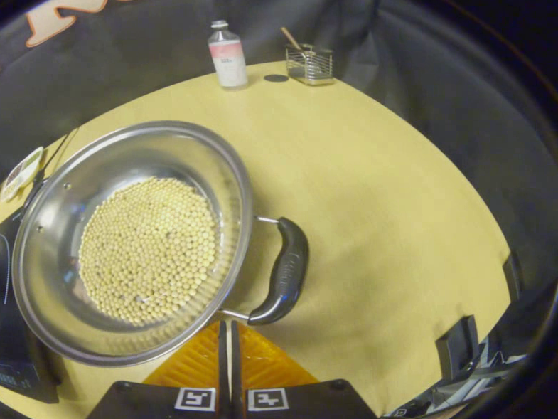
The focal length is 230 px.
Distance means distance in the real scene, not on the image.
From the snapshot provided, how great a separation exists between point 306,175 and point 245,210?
0.432 feet

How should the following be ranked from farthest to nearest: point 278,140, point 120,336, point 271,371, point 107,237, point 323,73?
point 323,73 → point 278,140 → point 107,237 → point 120,336 → point 271,371

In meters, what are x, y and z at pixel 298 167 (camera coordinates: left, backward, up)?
(-0.025, -0.275, 0.058)

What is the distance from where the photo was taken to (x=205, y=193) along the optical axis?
0.768 ft

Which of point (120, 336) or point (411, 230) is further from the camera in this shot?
point (411, 230)

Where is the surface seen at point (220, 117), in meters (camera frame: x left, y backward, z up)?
(0.089, -0.343, 0.177)

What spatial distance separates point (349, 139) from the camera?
0.310 meters

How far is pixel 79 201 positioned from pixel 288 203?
0.266 meters

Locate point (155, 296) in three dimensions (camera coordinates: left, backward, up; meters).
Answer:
(0.114, -0.176, -0.092)

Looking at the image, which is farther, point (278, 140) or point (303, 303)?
point (278, 140)

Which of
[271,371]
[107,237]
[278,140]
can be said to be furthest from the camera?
[278,140]

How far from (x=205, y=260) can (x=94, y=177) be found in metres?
0.195

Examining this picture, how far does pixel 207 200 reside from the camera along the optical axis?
0.231m

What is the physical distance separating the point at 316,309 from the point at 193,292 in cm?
11.2

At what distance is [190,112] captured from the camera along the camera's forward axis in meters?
0.357

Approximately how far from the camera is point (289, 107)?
1.170ft

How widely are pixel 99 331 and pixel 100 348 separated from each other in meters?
0.034

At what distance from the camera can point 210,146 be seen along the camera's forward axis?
0.199 m

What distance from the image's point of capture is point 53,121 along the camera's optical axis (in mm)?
309

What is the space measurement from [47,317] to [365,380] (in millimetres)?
323

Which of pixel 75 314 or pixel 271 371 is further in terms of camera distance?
pixel 75 314

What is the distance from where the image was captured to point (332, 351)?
0.523 ft

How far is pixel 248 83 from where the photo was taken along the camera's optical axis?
42.0 cm
